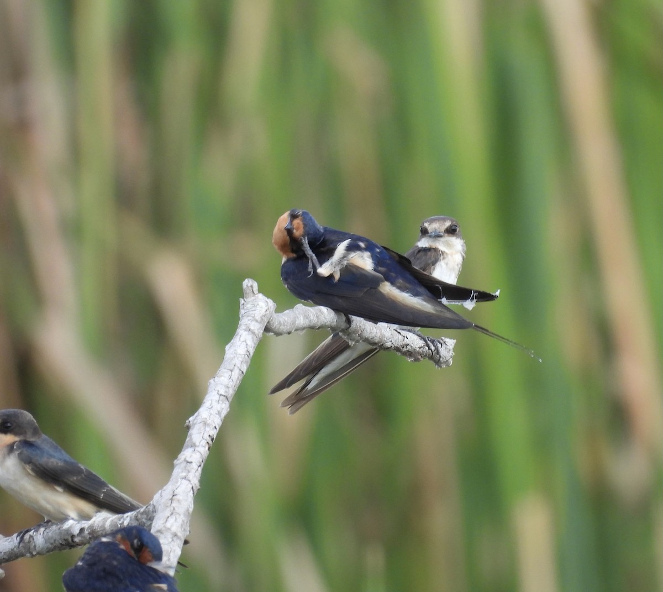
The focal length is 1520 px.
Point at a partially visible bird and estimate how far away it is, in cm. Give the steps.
Pixel: (348, 356)
Endpoints: (286, 405), (458, 225)
Span in pixels = sqrt((458 - 286)^2 + (405 - 225)^2) = 249 px
Real span ≈ 14.0 cm
Depth = focal length * real span / span in pixels = 1520 * 14.0 / 249 = 85.5 cm
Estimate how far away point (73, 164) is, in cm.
112.5
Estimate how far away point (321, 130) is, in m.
1.153
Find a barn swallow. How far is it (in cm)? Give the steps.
Pixel: (367, 278)
Endpoints: (272, 239), (534, 354)
Span in pixels = sqrt((534 - 272)^2 + (354 - 239)^2) = 286 px
Real span ≈ 15.0 cm
Depth = focal length * real span / span in pixels = 1520 * 15.0 / 286 = 79.7 cm
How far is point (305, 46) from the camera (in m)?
1.092
